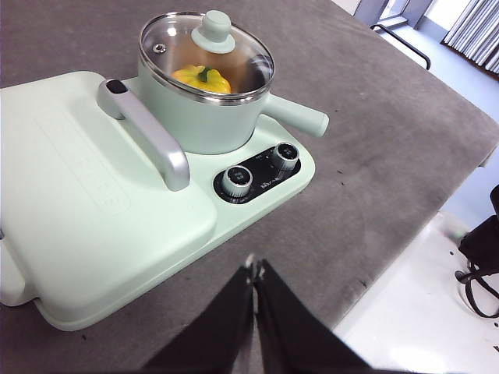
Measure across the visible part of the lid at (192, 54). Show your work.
Actual size: about 15.3 cm
Endpoints: (140, 54), (270, 56)
Size in the image = sqrt((270 - 140)^2 + (56 - 54)^2) = 130 px
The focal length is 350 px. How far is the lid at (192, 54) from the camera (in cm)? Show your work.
Depth = focal length * actual size / size in the image = 350 * 15.3 / 130 = 41.2 cm
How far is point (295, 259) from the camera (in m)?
0.438
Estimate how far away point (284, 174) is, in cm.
44.0
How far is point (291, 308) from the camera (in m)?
0.087
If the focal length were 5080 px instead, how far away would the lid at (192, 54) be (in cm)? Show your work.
Depth = focal length * actual size / size in the image = 5080 * 15.3 / 130 = 597.9 cm
